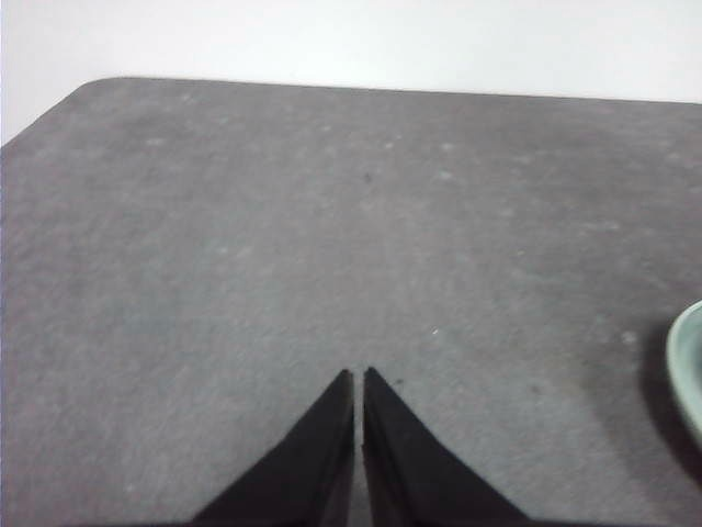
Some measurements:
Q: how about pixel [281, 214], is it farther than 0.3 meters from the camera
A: yes
